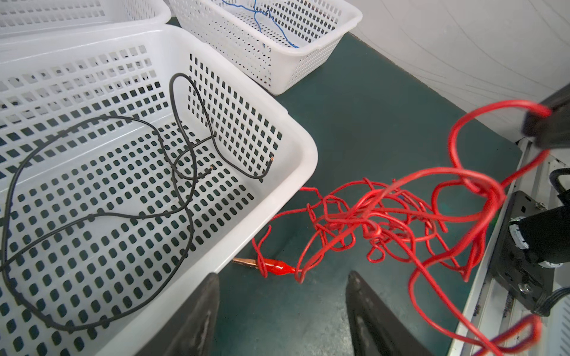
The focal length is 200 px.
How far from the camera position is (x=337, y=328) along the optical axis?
20.9 centimetres

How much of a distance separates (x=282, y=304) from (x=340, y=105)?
0.345 m

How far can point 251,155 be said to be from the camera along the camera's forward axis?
0.242 metres

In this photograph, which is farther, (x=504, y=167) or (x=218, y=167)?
(x=504, y=167)

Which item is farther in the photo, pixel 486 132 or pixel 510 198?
pixel 486 132

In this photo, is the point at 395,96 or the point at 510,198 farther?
the point at 395,96

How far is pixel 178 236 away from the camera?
0.722ft

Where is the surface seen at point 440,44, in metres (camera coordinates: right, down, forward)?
(0.403, -0.300, 0.503)

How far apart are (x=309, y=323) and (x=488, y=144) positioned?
20.06 inches

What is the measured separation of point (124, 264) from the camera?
0.649 feet

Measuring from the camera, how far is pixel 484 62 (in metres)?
0.460

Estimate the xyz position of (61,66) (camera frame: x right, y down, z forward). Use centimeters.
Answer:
(-22.1, -9.9, 20.0)

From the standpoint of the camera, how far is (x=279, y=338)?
196 millimetres

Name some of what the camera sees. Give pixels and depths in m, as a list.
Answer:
- clip [278,266]: 0.225 m
- basket [306,149]: 0.187 m

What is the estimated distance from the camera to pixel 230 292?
208mm

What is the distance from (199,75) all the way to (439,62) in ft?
1.980

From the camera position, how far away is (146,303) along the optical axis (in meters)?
0.177

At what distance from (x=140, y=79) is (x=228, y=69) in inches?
4.85
